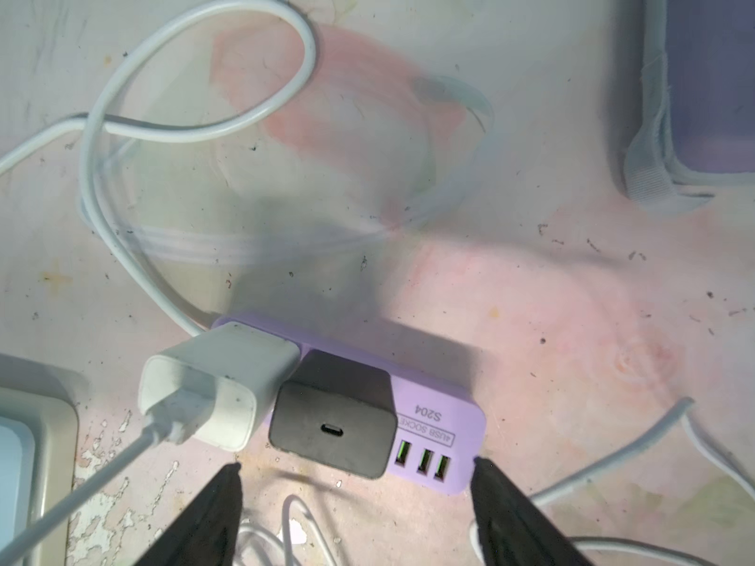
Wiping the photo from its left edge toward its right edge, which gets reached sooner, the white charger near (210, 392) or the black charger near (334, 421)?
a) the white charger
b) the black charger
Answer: a)
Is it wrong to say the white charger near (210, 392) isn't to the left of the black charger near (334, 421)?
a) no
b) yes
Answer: b)
